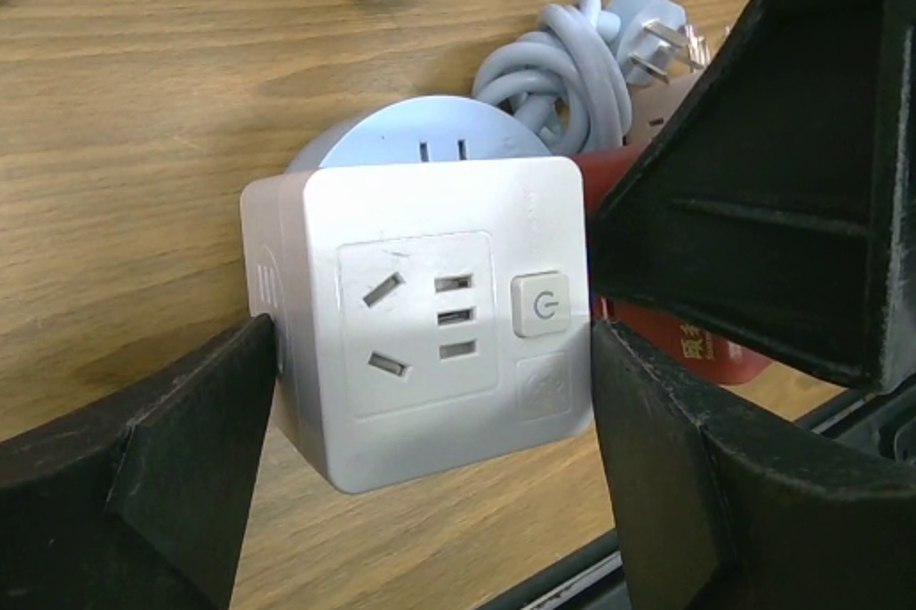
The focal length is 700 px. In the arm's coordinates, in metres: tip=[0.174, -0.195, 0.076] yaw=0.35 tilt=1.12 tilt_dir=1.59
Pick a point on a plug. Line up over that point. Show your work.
Plug: at (422, 288)
Where the gripper would land: (432, 331)
Gap right in the picture: about -0.014 m
Gap up in the picture: about 0.007 m
Picture right, in the arm's axes = (cos(yaw), sin(yaw)) = (cos(0.35), sin(0.35)) = (0.939, 0.343)
Picture up, in the arm's axes = (-sin(yaw), cos(yaw)) = (-0.343, 0.939)
Move = gap right * picture right + gap up * picture up = -0.014 * (0.939, 0.343) + 0.007 * (-0.343, 0.939) = (-0.016, 0.002) m
Goal = tip + move = (0.174, -0.195) + (-0.016, 0.002) = (0.158, -0.193) m
Distance to move = sqrt((-0.016)^2 + 0.002^2) = 0.016 m
Lined up before moving (within 0.02 m)? 0.016 < 0.02, so yes
